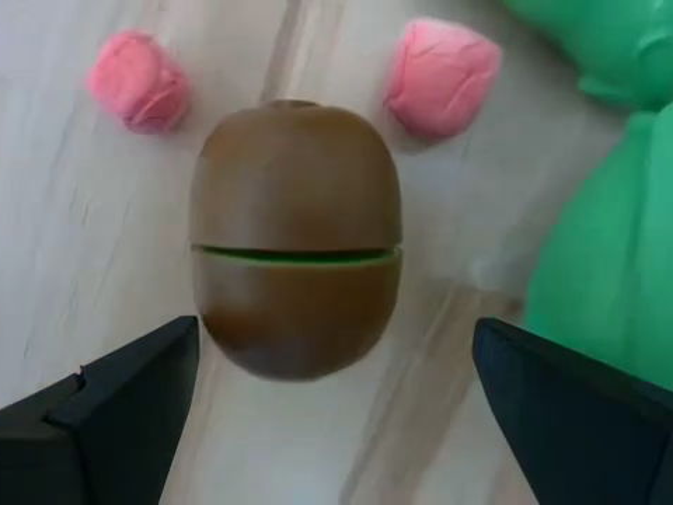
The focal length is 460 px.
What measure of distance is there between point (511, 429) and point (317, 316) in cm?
4.5

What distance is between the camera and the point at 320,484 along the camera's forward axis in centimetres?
17.0

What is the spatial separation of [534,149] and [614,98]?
3.0 centimetres

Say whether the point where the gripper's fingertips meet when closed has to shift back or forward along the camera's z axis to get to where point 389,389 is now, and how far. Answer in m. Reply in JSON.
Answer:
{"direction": "forward", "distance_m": 0.062}

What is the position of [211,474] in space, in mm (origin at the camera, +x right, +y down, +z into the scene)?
(-47, 84, 165)

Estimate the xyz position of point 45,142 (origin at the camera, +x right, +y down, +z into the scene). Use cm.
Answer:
(-10.5, -4.0, 15.4)

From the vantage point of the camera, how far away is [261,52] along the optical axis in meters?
0.161

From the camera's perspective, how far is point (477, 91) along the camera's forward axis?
4.95 inches

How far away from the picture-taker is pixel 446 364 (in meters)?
0.172

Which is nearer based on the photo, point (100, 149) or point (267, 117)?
point (267, 117)

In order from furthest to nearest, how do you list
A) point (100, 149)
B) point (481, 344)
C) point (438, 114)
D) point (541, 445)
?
1. point (100, 149)
2. point (438, 114)
3. point (481, 344)
4. point (541, 445)

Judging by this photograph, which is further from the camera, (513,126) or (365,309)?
(513,126)

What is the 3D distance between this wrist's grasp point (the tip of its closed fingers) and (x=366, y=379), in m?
0.067

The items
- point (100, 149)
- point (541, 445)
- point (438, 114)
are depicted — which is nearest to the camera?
point (541, 445)

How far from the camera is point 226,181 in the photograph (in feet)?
0.323

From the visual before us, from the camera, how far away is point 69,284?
0.516 ft

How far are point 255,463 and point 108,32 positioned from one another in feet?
0.545

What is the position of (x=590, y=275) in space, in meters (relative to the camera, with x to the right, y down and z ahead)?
(0.066, 0.006, 0.123)

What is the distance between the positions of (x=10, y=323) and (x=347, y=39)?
0.525ft

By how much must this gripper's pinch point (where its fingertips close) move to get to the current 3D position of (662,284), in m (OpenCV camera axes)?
(0.075, -0.013, 0.001)

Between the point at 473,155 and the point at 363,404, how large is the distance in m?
0.099

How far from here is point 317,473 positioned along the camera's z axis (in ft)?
0.557

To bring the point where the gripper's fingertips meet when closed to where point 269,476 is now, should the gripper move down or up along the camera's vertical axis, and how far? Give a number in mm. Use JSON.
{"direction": "down", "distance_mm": 64}

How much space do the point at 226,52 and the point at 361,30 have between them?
4.9 cm

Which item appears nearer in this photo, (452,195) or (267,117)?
(267,117)

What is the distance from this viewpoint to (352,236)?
0.098 metres

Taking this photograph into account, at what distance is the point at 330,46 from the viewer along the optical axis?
0.163 metres
